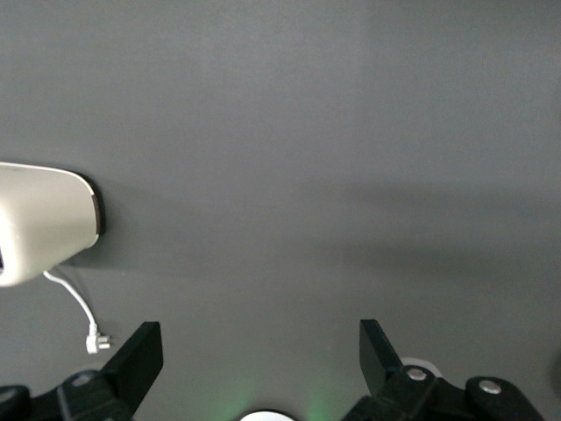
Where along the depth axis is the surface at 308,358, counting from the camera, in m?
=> 0.611 m.
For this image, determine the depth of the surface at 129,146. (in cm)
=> 53.1 cm.
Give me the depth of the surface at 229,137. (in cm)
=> 50.3 cm.
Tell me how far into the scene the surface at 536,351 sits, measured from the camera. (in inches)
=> 21.3 in.
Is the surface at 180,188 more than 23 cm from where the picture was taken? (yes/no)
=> Yes.
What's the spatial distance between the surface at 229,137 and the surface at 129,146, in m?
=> 0.164 m.
